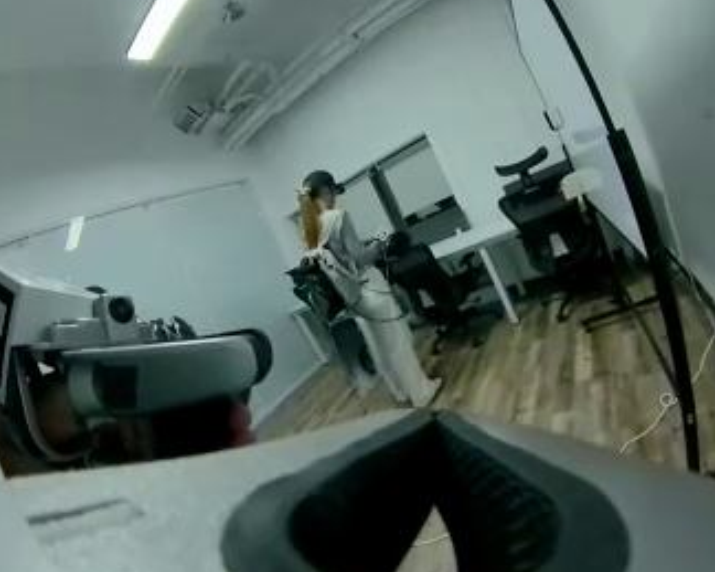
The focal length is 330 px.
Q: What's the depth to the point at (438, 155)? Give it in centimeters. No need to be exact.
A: 313 cm, roughly.
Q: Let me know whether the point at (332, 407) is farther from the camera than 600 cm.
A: nope
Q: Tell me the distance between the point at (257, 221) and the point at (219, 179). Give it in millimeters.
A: 690 mm
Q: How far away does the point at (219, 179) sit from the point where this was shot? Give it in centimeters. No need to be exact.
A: The point at (219, 179) sits about 394 cm away.
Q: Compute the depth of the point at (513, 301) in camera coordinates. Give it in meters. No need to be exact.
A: Depth: 3.16 m.
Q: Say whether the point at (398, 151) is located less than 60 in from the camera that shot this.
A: nope
